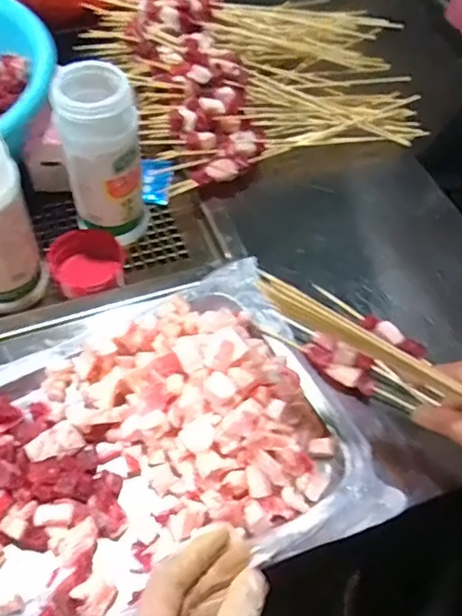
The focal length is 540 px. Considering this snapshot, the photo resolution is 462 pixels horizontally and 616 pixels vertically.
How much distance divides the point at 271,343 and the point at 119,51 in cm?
38.5

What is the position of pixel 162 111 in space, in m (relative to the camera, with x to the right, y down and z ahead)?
(-0.070, -0.202, 0.553)

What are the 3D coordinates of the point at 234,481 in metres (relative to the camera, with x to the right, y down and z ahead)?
(0.003, 0.115, 0.364)

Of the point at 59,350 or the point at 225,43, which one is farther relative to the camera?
the point at 225,43

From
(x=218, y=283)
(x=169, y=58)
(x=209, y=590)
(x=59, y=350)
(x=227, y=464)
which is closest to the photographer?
(x=209, y=590)

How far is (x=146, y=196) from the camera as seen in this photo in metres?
0.555

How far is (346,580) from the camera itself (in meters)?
0.696

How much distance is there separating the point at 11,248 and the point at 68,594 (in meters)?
0.245

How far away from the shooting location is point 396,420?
42.3cm

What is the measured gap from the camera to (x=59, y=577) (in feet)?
1.097

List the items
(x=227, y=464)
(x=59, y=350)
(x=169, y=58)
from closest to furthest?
(x=227, y=464) → (x=59, y=350) → (x=169, y=58)

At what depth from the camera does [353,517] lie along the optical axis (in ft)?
1.208

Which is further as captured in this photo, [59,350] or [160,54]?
[160,54]

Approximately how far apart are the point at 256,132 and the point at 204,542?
41.4 cm

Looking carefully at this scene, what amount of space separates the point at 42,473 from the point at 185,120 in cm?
35.1

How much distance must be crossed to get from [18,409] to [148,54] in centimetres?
39.6

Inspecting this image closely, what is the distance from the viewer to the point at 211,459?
1.187 feet

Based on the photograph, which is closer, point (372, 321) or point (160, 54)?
point (372, 321)

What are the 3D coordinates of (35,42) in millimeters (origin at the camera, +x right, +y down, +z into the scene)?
(-188, -255, 516)

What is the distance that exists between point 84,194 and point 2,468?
23.5cm

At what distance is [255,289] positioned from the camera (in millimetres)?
458

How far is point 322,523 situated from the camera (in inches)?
14.20

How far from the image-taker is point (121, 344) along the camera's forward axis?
0.406m
